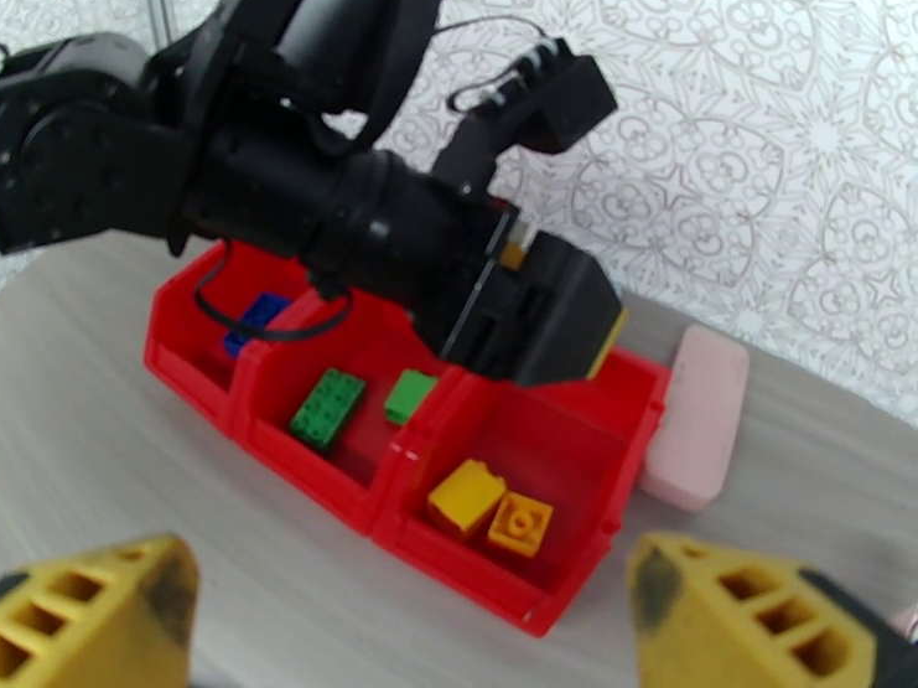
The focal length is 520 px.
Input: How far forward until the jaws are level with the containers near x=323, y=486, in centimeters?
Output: 16.4 centimetres.
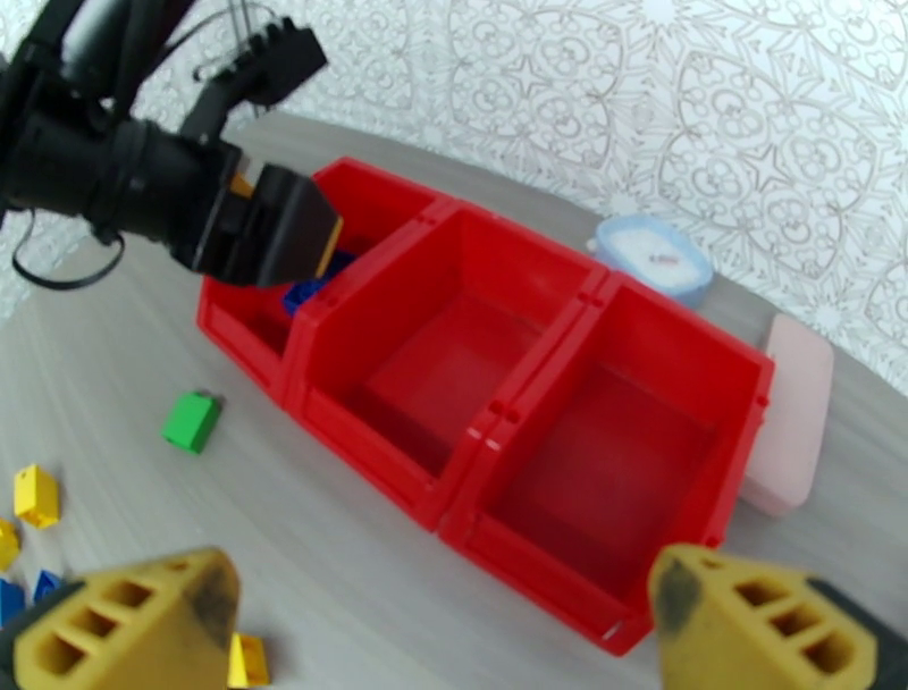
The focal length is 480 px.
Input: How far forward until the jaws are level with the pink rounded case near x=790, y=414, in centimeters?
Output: 15.3 centimetres.
